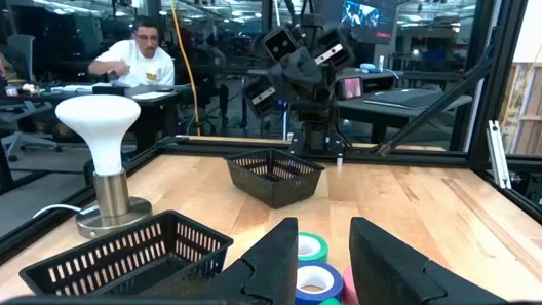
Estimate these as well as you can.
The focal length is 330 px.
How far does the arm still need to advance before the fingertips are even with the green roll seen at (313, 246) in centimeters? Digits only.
24.6

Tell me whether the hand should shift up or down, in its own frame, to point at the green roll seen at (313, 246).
down

